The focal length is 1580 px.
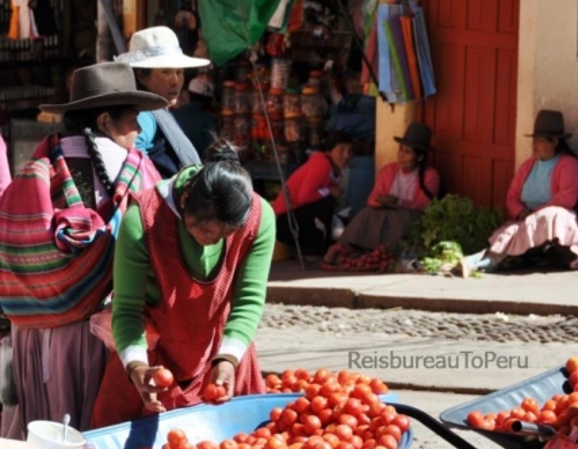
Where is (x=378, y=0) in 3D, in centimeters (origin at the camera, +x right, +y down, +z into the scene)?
(80, -201, 1422)

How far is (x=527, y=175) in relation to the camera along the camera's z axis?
1270cm

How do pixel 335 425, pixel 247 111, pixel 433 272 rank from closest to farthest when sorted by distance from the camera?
pixel 335 425
pixel 433 272
pixel 247 111

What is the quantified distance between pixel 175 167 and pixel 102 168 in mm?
784

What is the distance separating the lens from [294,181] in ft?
46.2

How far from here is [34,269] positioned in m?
5.86

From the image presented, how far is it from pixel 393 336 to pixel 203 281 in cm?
557

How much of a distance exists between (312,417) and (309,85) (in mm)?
9655

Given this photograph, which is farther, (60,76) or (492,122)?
(60,76)

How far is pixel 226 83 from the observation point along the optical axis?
49.7 ft

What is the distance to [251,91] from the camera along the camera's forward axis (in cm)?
1516

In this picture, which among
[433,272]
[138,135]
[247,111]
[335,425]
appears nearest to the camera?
[335,425]

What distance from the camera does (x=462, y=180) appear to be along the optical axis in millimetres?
13868

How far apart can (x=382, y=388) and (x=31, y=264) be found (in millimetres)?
1385

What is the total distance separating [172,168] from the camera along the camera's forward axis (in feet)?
21.8

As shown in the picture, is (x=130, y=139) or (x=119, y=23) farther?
(x=119, y=23)

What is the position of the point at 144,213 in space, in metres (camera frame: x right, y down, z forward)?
(-0.50, -0.04, 5.40)

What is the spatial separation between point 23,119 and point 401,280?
495 centimetres

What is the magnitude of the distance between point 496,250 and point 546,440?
281 inches

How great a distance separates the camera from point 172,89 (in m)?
6.74

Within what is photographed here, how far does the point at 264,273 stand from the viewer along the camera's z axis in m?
5.56

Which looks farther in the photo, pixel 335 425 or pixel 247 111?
pixel 247 111

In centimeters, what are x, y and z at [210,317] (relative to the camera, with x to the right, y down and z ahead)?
(-28, 33, 554)
